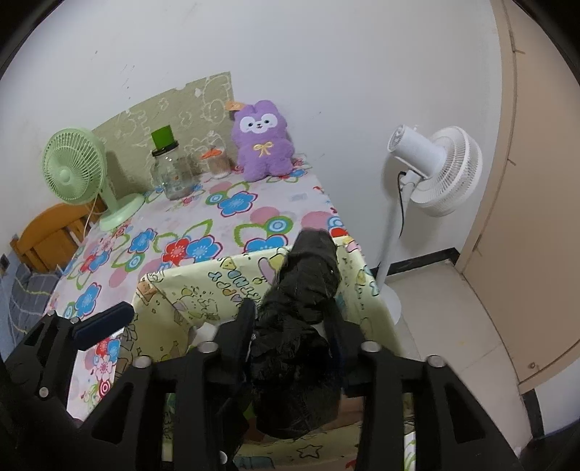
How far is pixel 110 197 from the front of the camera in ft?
1.577

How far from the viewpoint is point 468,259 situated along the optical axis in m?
0.940

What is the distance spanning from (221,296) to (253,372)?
129 mm

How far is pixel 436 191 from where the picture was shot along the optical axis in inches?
18.79

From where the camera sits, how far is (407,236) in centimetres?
94.0

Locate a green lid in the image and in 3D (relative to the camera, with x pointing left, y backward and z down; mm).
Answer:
[163, 137], at (287, -409, -254)

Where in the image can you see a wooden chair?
(44, 235)

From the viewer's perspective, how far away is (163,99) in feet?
1.446

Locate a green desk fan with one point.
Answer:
(78,170)

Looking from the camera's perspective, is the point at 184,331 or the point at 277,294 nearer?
the point at 277,294

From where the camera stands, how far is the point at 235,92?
474mm

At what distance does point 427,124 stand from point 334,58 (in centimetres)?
38.8

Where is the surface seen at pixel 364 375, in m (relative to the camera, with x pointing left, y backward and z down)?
(-0.027, -0.067, 0.045)

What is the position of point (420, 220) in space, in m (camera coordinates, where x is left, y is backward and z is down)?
(-0.600, -0.880, -0.127)

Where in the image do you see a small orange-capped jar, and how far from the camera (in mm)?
(218,163), 525 mm

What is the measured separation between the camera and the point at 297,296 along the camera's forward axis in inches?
3.79

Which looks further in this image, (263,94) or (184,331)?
(263,94)

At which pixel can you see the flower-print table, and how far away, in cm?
(203, 217), 42.0 cm

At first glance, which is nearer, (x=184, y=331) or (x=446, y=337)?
(x=184, y=331)

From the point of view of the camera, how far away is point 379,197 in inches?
29.76

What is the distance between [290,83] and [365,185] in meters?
0.419

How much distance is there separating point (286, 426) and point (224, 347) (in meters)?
0.044

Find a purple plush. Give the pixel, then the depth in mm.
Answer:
[263,141], 466 mm
